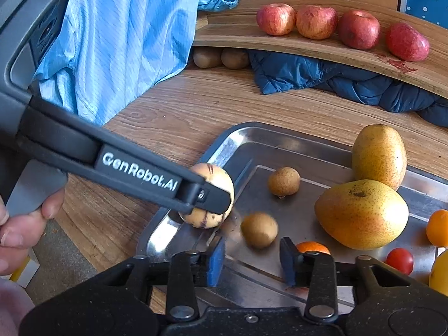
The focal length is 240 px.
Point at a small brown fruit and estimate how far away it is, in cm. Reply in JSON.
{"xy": [259, 227], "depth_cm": 18.2}
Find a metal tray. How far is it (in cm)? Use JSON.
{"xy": [250, 150], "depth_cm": 26.0}
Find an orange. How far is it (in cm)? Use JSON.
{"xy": [443, 228], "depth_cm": 15.0}
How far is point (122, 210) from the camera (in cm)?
22.6
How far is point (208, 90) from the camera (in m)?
0.36
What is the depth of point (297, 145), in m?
0.25
